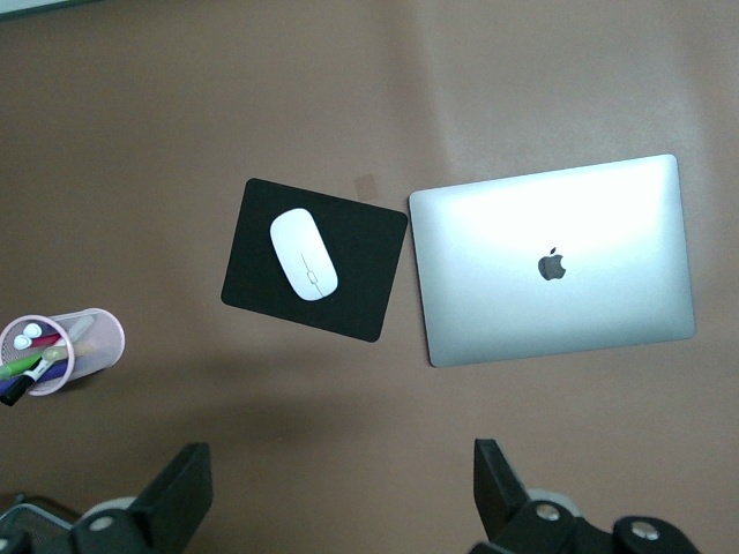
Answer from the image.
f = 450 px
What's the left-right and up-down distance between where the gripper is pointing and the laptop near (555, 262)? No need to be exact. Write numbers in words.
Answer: right twenty-two centimetres, up five centimetres
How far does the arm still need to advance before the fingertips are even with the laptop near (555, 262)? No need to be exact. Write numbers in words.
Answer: thirty-six centimetres
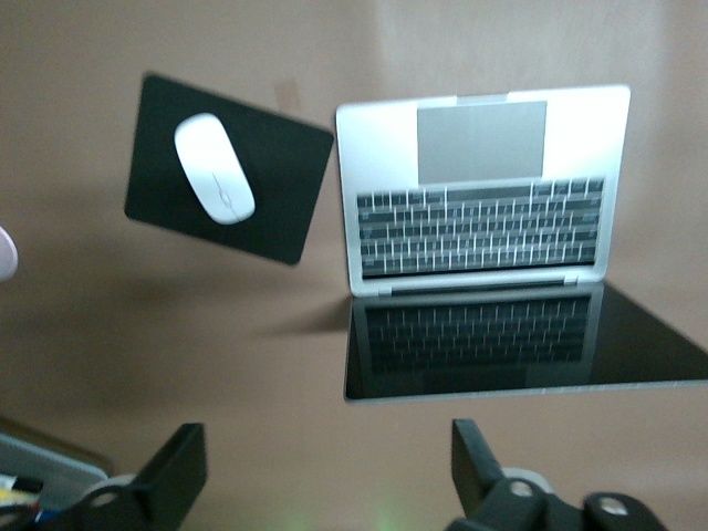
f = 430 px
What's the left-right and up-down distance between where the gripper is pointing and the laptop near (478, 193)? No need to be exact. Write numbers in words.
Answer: right fourteen centimetres, up twelve centimetres
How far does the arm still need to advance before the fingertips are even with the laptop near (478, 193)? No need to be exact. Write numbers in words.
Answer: thirty-two centimetres
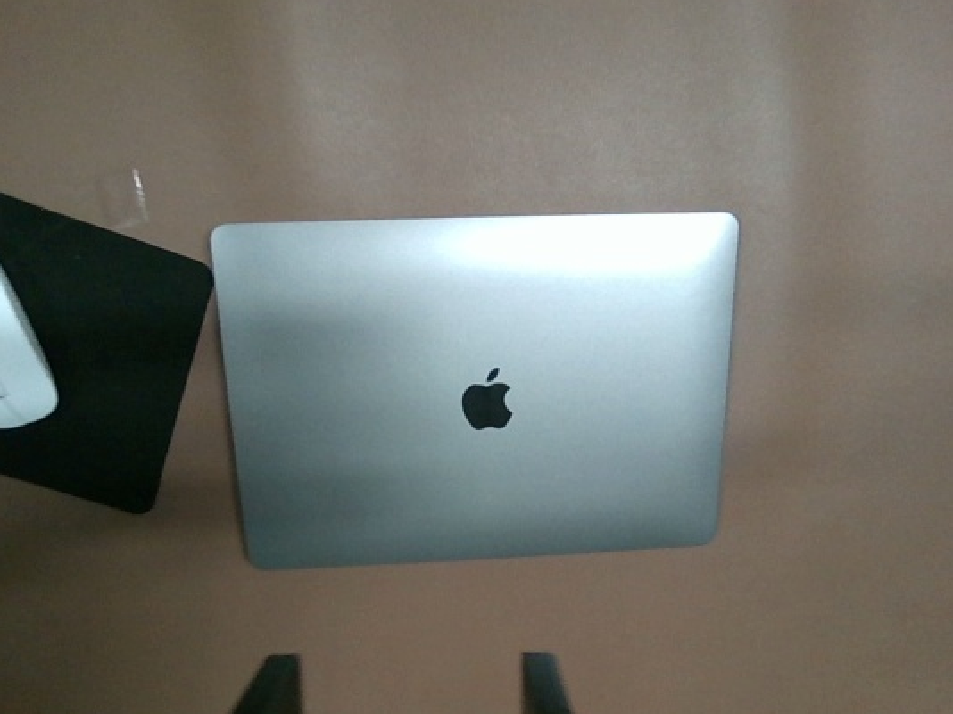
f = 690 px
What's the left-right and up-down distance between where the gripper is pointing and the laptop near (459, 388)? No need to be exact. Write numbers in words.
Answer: right one centimetre, up six centimetres
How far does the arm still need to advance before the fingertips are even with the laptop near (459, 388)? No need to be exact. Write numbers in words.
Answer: twenty-six centimetres
